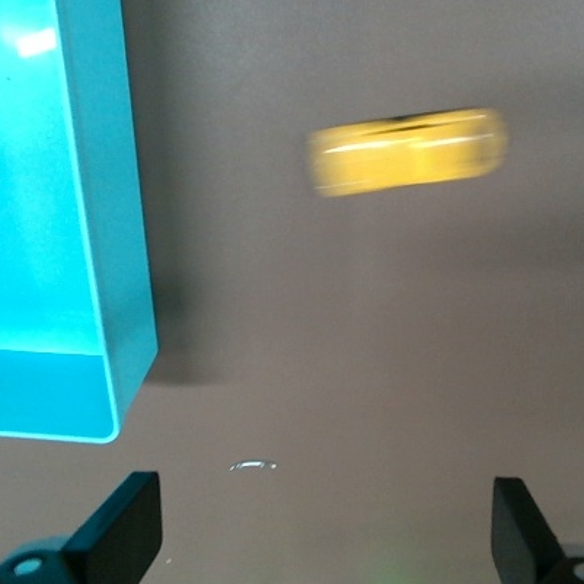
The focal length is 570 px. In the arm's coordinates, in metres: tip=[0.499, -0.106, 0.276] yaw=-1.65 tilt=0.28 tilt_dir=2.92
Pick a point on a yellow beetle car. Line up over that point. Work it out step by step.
Yellow beetle car: pixel (373, 156)
Spot straight below the gripper: (362, 244)
Error right in the picture ≈ 0.010 m
Error up in the picture ≈ 0.066 m
Picture right, in the arm's axes = (cos(yaw), sin(yaw)) = (cos(-1.65), sin(-1.65)) = (-0.079, -0.997)
Picture up, in the arm's axes = (-sin(yaw), cos(yaw)) = (0.997, -0.079)
Move = error right × picture right + error up × picture up = 0.010 × (-0.079, -0.997) + 0.066 × (0.997, -0.079) = (0.065, -0.015) m
Target = tip + move = (0.499, -0.106) + (0.065, -0.015) = (0.564, -0.121) m
Distance to move = √(0.065² + (-0.015)²) = 0.067 m
Lined up before the move (within 0.02 m)? 0.067 ≥ 0.02, so no
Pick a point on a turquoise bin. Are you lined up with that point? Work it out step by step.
Turquoise bin: pixel (24, 316)
Spot straight below the gripper: (362, 244)
Error right in the picture ≈ -0.284 m
Error up in the picture ≈ -0.060 m
Picture right, in the arm's axes = (cos(yaw), sin(yaw)) = (cos(-1.65), sin(-1.65)) = (-0.079, -0.997)
Picture up, in the arm's axes = (-sin(yaw), cos(yaw)) = (0.997, -0.079)
Move = error right × picture right + error up × picture up = -0.284 × (-0.079, -0.997) + (-0.060) × (0.997, -0.079) = (-0.037, 0.288) m
Target = tip + move = (0.499, -0.106) + (-0.037, 0.288) = (0.462, 0.182) m
Distance to move = √((-0.037)² + 0.288²) = 0.290 m
Lined up (within 0.02 m)? 0.290 ≥ 0.02, so no
